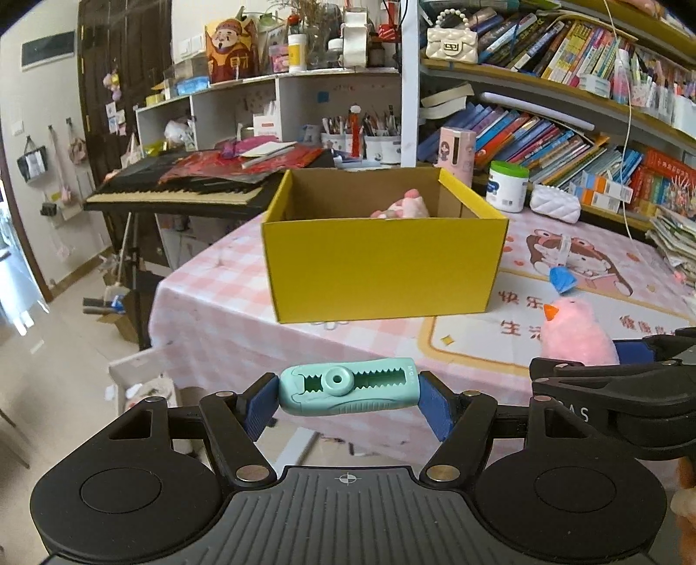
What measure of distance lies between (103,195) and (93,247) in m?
1.57

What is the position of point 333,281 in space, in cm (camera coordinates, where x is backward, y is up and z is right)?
(-32.3, 1.8, -1.6)

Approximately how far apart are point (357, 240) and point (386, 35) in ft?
2.58

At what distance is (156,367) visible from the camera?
1145 mm

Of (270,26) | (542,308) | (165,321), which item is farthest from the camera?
(270,26)

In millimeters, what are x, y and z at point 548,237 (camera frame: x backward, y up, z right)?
(-554, 124, 398)

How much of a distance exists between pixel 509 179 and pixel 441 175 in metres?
0.26

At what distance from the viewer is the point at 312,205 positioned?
48.9cm

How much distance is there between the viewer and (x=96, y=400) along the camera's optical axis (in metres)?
1.07

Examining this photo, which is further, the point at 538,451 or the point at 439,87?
the point at 439,87

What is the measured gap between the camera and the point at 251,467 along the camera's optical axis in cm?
6.1

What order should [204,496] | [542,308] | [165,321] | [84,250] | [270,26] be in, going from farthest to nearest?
[84,250]
[270,26]
[165,321]
[542,308]
[204,496]

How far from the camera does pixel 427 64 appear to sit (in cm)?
63.0

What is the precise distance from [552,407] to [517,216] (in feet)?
2.21

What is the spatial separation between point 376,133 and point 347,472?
3.423ft

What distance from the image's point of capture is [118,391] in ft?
3.35

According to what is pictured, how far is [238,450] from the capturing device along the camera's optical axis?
0.07 m

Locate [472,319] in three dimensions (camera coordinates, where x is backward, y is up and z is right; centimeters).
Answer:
(-35.5, -2.3, 14.1)

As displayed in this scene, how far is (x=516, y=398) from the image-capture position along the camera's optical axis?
0.906 ft

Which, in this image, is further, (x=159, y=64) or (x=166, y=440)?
(x=159, y=64)

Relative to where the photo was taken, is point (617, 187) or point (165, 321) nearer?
point (165, 321)

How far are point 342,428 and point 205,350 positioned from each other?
0.24 metres

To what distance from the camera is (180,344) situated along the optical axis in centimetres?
48.1
